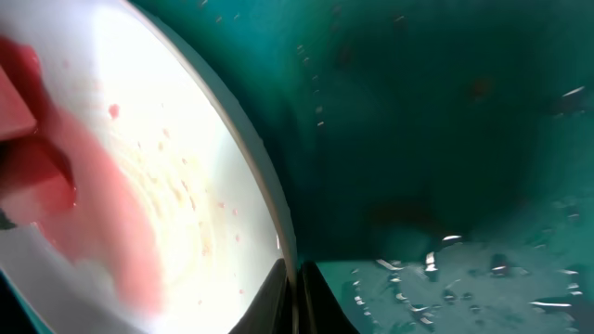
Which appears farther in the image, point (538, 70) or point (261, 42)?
point (261, 42)

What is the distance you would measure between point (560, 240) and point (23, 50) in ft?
0.635

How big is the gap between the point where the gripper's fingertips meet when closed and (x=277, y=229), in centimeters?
1.5

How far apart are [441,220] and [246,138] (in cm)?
6.1

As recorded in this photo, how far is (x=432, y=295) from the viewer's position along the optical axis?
9.1cm

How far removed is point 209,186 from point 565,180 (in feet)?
0.324

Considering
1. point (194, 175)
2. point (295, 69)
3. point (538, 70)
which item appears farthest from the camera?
point (194, 175)

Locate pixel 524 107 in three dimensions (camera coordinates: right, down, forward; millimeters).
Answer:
(52, -13, 67)

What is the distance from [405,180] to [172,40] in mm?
82

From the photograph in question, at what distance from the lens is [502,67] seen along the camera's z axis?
0.216 feet

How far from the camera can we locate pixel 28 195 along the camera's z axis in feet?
0.429

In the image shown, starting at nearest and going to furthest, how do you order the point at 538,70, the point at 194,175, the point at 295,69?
1. the point at 538,70
2. the point at 295,69
3. the point at 194,175

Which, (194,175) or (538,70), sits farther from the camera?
(194,175)

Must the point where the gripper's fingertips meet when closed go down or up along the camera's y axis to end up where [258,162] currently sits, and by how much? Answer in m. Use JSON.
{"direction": "up", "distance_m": 0.036}

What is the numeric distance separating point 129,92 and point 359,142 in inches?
3.21

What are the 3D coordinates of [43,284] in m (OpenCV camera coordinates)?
(-0.135, 0.064, 0.161)

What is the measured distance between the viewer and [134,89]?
0.104 meters

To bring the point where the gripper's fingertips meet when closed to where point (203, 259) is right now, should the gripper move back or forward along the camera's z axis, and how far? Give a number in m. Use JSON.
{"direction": "forward", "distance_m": 0.022}

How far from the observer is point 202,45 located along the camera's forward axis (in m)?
0.093

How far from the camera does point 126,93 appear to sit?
106 millimetres

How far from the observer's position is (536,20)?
61mm

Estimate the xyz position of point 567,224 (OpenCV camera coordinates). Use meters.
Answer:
(0.065, 0.014, 0.071)

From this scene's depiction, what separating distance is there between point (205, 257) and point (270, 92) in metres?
0.069

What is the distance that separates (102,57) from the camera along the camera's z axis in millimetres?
106

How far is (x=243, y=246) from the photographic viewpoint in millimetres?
107

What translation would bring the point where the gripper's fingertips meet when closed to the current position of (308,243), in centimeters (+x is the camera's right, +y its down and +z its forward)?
(0.5, -0.8, 0.7)

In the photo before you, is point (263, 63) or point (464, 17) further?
point (263, 63)
